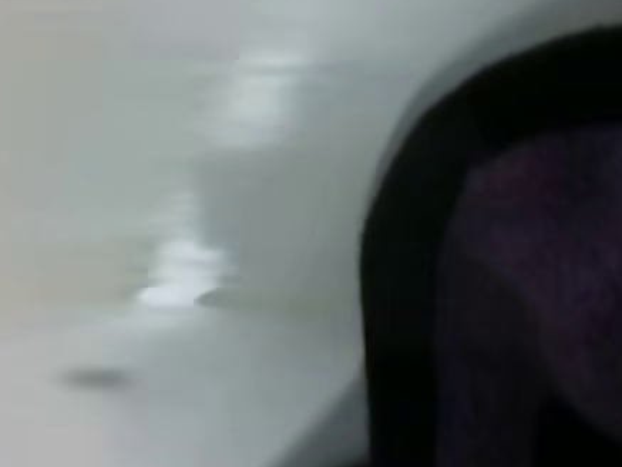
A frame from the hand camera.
Question: Pixel <116, 390> — depth (millimeters)? Return JSON.
Answer: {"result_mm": 138}

Question: Compute the depth of pixel <463, 227> in camera coordinates. [millimeters] Return JSON.
Answer: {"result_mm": 114}

Question: Work out how far pixel <29, 60> is from the camera's viewpoint. [millimeters] Return JSON.
Answer: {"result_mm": 118}

Question: Pixel <484, 312> — depth (millimeters)? Return JSON.
Answer: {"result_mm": 115}

Question: Guess how far pixel <153, 205> is from the lens. [millimeters] Return JSON.
Answer: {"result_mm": 125}

